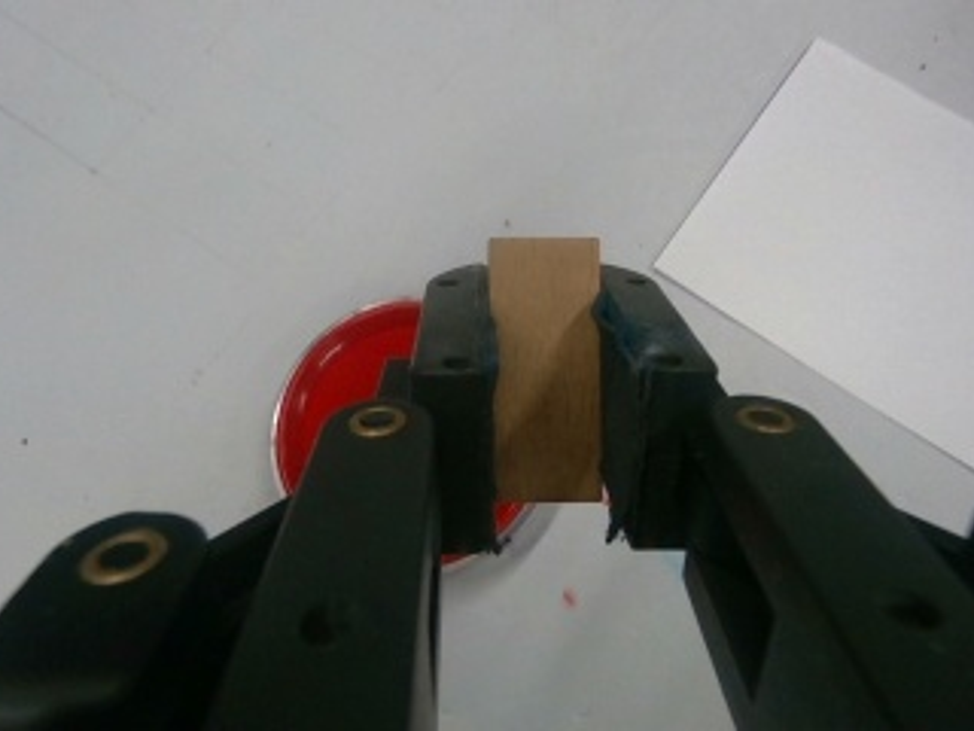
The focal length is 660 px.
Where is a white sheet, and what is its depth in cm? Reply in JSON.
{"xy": [890, 239], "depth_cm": 20.7}
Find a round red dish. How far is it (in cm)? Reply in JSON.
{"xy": [333, 382], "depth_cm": 19.0}
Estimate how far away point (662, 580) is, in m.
0.183
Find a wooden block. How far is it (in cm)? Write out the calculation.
Location: (543, 269)
Endpoints: (543, 238), (546, 500)
Apparent size = sqrt((546 - 543)**2 + (500 - 238)**2) = 262 px
Physical size ~ 3.9 cm
Depth = focal length * physical size / apparent size = 660 * 3.9 / 262 = 9.8 cm
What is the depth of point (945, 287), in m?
0.202
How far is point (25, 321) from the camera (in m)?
0.214
